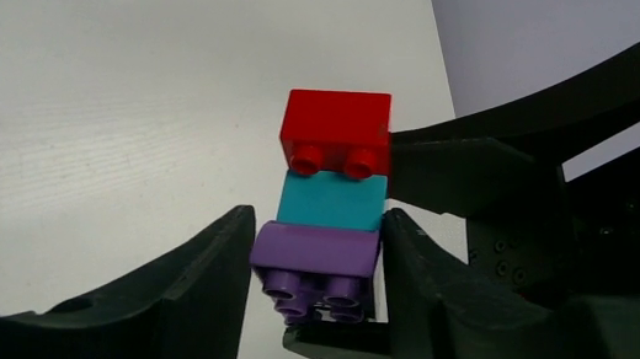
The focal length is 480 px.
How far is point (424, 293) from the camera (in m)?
0.08
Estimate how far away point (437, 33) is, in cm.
69.3
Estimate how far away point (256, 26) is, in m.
0.45
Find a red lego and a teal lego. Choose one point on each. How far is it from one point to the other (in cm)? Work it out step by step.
Red lego: pixel (335, 130), depth ≈ 13.7 cm
Teal lego: pixel (328, 198), depth ≈ 14.0 cm
Gap in the image plane ≈ 2.0 cm
Depth gap = 14.0 − 13.7 = 0.3 cm
Straight-line distance = √(gap in the image plane² + depth gap²) = √(2.0² + 0.3²) = 2.0 cm
